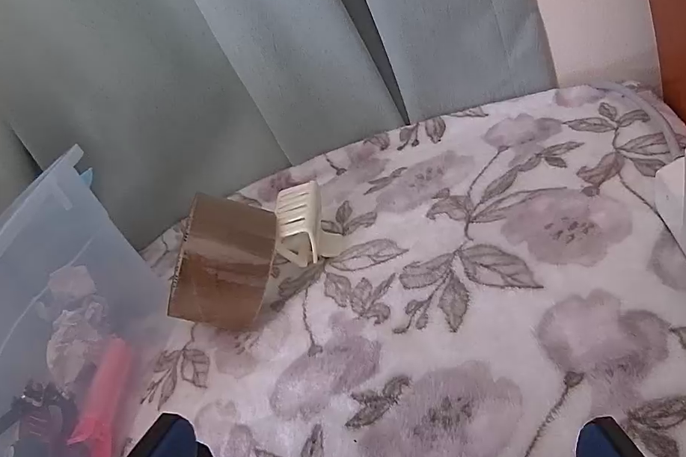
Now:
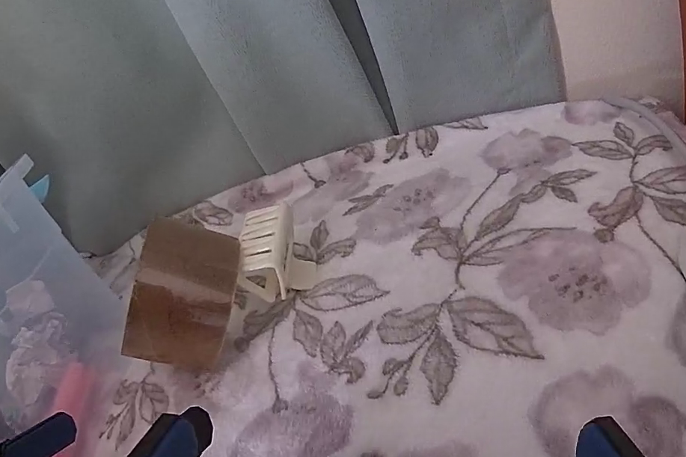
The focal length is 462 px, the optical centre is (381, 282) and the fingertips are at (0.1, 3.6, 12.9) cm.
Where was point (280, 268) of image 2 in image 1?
[313, 235]
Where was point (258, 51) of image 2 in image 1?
[284, 55]
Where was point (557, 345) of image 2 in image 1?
[554, 276]
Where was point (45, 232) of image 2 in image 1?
[91, 216]
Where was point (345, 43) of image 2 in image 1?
[361, 47]
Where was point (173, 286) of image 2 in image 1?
[218, 253]
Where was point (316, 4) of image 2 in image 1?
[335, 14]
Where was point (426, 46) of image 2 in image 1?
[430, 47]
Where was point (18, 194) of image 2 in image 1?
[69, 179]
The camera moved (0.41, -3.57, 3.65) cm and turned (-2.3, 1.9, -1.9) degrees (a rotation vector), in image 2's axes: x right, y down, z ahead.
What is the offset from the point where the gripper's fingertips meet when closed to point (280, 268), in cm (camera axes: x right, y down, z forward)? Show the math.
Match in image 1: (313, 235)
Lens distortion: small
Corrected for the turn = (313, 235) rotated by (2.3, -1.9, 1.9) degrees = (299, 213)
Shift in y = 213 - 268 = -55 px
Pixels from centre = 213 - 282 = -69 px
Depth = (focal length * move down - pixels from centre * move ahead) / shift = (462 * (-3.57) - (-69) * 3.65) / (-55) = (-1649.34 - (-251.85)) / (-55) = -1397.49 / (-55) = 25.4 cm
Right of the camera = (x - centre x) * depth / focal length = (280 - 381) * 25.4 / 462 = -5.6 cm
Down from the camera = (y - centre y) * depth / focal length = (268 - 282) * 25.4 / 462 = -0.8 cm
From the fingertips = (right, down, depth) - fingertips = (-5.6, -0.8, 25.4) - (0.1, 3.6, 12.9) = (-5.7, -4.4, 12.5) cm
Would closing now pinch that exact spot? no
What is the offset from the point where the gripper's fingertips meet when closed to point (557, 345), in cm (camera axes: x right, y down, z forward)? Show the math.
Match in image 1: (554, 276)
Lens distortion: small
Corrected for the turn = (554, 276) rotated by (2.3, -1.9, 1.9) degrees = (537, 263)
Shift in y = 263 - 345 = -82 px
Pixels from centre = 263 - 282 = -19 px
Depth = (focal length * move down - pixels from centre * move ahead) / shift = (462 * (-3.57) - (-19) * 3.65) / (-82) = (-1649.34 - (-69.35)) / (-82) = -1579.99 / (-82) = 19.3 cm
Right of the camera: about 7.8 cm
Down from the camera: about 2.8 cm
From the fingertips = (right, down, depth) - fingertips = (7.8, 2.8, 19.3) - (0.1, 3.6, 12.9) = (7.7, -0.8, 6.4) cm
Would closing now pinch that exact spot? no
